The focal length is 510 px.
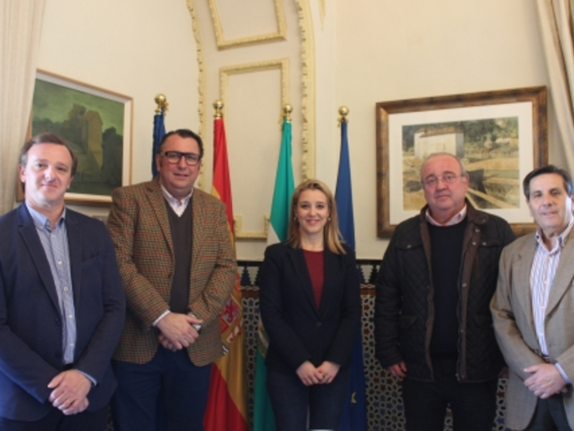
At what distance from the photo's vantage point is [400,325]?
2082 mm

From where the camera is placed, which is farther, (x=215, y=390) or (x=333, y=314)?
(x=215, y=390)

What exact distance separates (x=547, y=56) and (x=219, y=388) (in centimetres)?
249

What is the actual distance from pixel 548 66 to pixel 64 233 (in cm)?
256

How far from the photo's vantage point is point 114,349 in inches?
75.0

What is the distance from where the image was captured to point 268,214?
323cm

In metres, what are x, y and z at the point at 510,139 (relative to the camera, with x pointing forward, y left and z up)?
(2.93, -1.30, 0.44)

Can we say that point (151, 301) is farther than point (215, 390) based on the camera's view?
No

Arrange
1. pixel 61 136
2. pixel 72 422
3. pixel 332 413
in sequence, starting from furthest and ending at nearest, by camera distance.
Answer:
pixel 61 136 > pixel 332 413 > pixel 72 422

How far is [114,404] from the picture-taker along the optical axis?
197cm

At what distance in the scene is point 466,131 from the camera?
119 inches

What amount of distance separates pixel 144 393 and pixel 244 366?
78cm

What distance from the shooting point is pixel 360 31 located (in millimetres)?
3342

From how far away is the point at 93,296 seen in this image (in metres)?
1.73

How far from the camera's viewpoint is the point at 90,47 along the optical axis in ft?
8.42

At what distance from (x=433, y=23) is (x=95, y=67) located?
78.7 inches

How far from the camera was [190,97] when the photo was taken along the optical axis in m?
3.30

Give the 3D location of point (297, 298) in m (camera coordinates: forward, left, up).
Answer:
(2.08, -0.04, -0.34)

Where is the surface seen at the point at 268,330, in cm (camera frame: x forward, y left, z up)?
(206, 7, -46)

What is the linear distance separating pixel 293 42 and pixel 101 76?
1.20 metres

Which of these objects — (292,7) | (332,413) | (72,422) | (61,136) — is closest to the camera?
(72,422)

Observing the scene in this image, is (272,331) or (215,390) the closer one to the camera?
(272,331)

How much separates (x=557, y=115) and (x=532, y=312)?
4.68ft
